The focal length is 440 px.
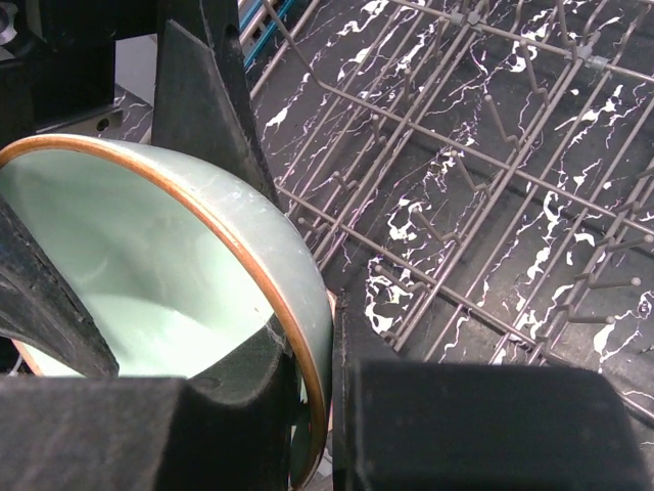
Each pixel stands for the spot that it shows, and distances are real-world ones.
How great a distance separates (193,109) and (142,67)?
0.414 meters

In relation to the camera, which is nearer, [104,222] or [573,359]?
[104,222]

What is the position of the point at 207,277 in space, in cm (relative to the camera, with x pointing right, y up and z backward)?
(-3.9, -1.1, -14.6)

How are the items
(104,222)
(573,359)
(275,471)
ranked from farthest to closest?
1. (573,359)
2. (104,222)
3. (275,471)

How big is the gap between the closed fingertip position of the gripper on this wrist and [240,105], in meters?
0.078

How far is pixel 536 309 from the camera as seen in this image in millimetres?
345

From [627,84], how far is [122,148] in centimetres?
41.7

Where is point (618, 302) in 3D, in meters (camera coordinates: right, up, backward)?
(0.222, -0.043, -0.326)

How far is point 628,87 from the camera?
1.188 ft

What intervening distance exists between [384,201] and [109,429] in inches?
15.53

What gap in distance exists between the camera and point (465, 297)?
36.7cm

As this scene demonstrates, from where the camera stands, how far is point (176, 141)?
0.182 m

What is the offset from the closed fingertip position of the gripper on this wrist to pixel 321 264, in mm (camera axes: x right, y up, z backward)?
(-3, 1, -272)

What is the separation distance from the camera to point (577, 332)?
33.0 cm

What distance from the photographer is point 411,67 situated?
1.454 ft

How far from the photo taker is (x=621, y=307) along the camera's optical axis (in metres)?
0.324

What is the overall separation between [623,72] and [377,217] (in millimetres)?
226

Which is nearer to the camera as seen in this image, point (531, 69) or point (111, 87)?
point (111, 87)

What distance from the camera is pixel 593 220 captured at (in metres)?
0.347

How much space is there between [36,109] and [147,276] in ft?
0.228

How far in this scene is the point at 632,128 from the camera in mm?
354

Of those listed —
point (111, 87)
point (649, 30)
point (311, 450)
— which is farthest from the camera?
point (649, 30)

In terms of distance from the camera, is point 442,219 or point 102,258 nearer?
point 102,258

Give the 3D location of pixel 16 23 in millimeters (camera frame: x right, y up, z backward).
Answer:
(-95, 68, -139)

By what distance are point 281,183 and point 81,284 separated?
1.051 feet

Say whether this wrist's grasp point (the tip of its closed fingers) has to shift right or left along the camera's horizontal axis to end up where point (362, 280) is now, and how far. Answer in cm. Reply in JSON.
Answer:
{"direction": "right", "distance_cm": 3.4}

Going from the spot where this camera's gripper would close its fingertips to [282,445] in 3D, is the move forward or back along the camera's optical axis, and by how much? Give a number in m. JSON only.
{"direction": "back", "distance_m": 0.063}
